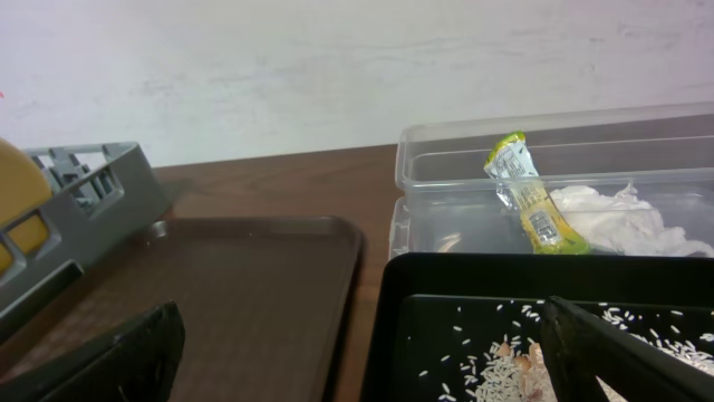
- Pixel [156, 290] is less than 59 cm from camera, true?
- Yes
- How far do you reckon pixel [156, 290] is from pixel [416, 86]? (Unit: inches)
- About 17.7 in.
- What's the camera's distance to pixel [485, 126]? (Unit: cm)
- Approximately 38.1 cm.
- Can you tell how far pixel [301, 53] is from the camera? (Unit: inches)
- It's 21.9 in away.
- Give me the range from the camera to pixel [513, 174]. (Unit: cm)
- About 35.5 cm from the camera.
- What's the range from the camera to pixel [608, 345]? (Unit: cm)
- The depth is 7.0 cm.
